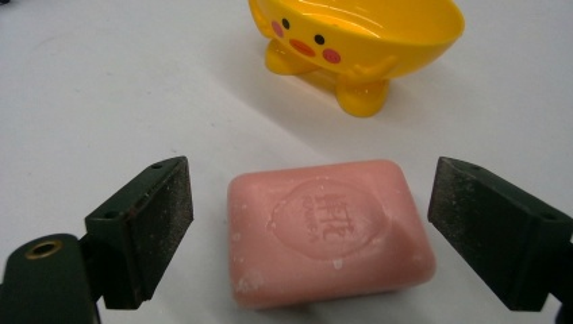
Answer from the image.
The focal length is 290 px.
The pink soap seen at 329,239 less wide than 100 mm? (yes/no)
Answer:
yes
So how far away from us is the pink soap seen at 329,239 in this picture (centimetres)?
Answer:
It's roughly 10.8 cm from the lens.
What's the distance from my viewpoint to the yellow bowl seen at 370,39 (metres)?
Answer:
It's about 0.131 m away.
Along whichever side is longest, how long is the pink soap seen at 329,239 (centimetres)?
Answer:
7.4 cm.
